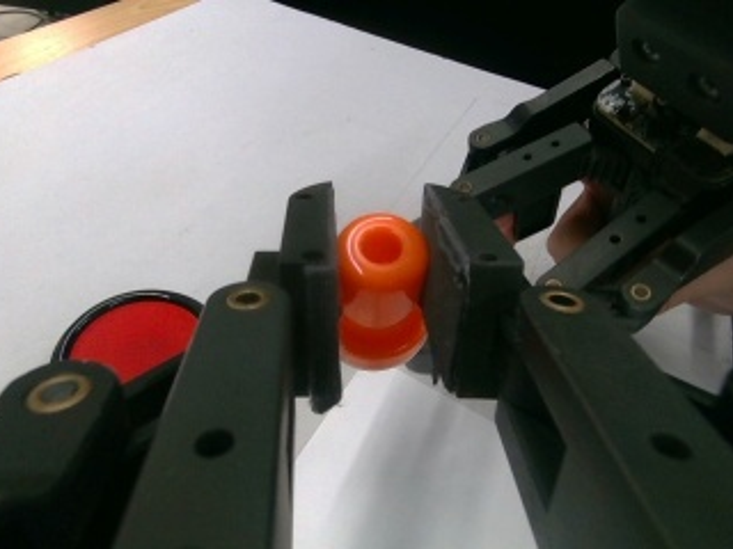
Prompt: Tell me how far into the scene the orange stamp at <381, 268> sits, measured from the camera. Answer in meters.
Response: Around 0.100 m.

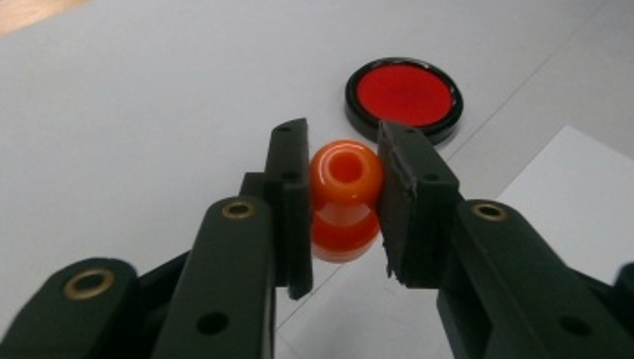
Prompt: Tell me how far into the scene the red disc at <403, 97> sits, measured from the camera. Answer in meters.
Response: Around 0.228 m.

